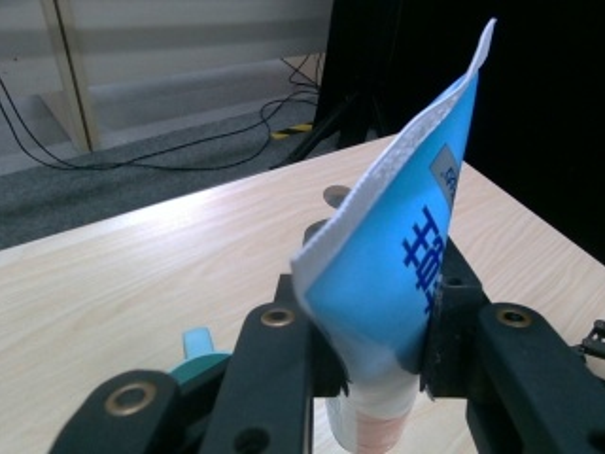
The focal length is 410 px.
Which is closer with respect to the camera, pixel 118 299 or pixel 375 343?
pixel 375 343

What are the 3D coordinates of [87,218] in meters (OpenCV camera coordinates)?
(-0.631, -0.025, 1.251)

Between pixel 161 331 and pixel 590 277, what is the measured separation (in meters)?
0.524

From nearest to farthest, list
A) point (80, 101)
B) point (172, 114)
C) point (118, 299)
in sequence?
1. point (118, 299)
2. point (80, 101)
3. point (172, 114)

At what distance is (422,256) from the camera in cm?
7.3

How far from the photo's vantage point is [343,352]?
0.075 m

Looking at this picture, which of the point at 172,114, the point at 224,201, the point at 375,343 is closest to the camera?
the point at 375,343

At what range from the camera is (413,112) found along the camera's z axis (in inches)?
57.08

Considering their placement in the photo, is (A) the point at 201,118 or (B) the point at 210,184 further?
(A) the point at 201,118

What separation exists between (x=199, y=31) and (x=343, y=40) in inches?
20.12

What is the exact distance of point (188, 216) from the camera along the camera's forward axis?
1.515ft

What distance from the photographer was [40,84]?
4.025 feet

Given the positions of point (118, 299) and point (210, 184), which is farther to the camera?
point (210, 184)

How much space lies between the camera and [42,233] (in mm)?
1183

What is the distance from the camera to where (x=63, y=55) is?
1210 millimetres

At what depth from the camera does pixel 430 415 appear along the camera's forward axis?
0.347 meters

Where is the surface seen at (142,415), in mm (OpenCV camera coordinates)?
(-21, 25, 56)

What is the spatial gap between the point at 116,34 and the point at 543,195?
1352mm

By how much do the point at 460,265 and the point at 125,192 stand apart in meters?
1.408

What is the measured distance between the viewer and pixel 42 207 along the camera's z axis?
1.250m

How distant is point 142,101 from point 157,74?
30.0 centimetres

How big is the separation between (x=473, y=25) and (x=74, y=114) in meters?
1.251

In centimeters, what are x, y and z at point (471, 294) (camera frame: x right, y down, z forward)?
(3.3, 1.3, 7.6)
